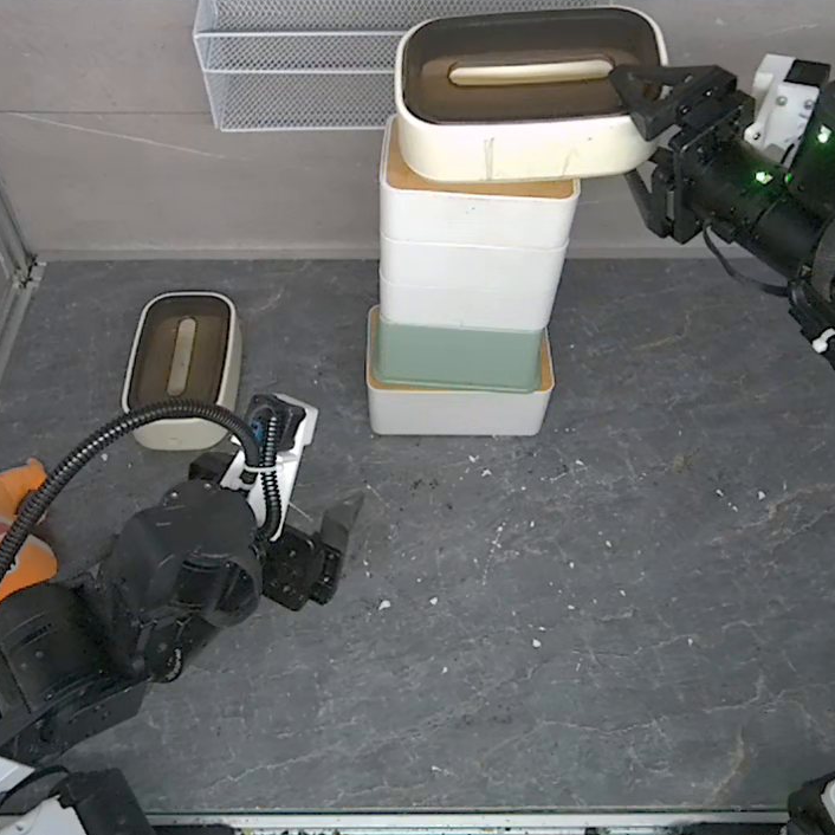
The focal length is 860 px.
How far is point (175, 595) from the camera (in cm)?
47.5
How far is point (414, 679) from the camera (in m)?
0.86
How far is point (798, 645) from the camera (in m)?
0.88
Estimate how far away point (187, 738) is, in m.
0.83
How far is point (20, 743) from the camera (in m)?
0.43
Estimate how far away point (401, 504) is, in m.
0.98
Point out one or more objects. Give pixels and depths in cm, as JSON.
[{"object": "green square tissue box", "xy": [504, 358], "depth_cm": 92.7}, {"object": "bamboo-lid tissue box front", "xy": [510, 285], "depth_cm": 84.0}, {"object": "white box grey-blue lid", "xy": [420, 283], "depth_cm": 84.8}, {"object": "large white bamboo-lid tissue box", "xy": [394, 407], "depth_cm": 99.6}]
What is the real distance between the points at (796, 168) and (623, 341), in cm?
64.1
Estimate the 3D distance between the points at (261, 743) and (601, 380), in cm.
58.2
